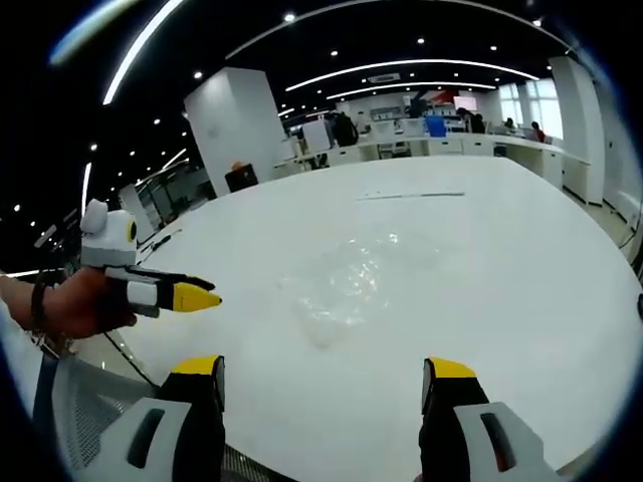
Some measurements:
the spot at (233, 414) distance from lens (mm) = 152
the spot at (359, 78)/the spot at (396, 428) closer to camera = spot at (396, 428)
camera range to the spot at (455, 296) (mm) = 213
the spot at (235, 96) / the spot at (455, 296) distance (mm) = 2242
